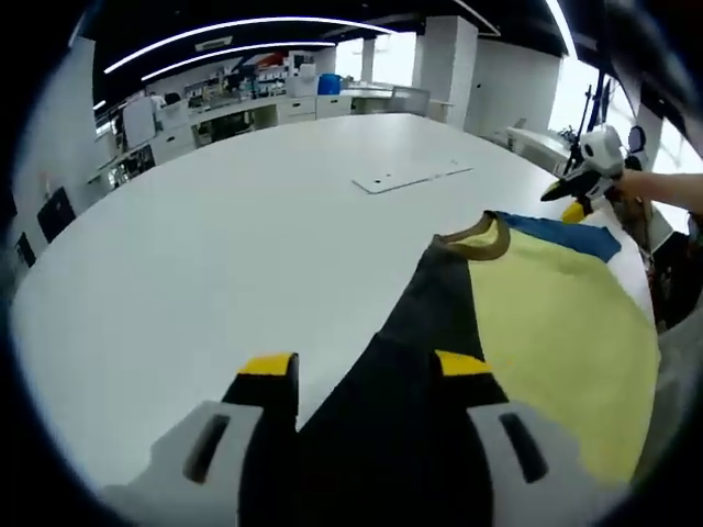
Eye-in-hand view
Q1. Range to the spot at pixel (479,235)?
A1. About 26.2 cm.

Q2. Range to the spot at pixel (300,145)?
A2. About 50.3 cm.

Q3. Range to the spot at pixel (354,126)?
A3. About 66.5 cm.

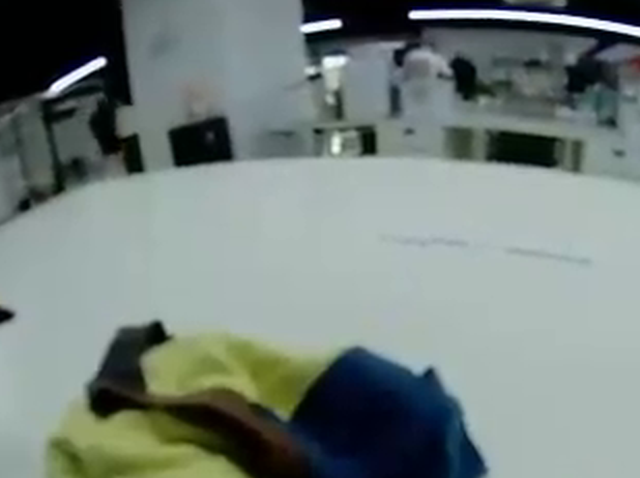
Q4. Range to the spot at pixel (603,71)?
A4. About 471.8 cm.

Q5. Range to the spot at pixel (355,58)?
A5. About 247.0 cm.

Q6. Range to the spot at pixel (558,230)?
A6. About 57.1 cm.

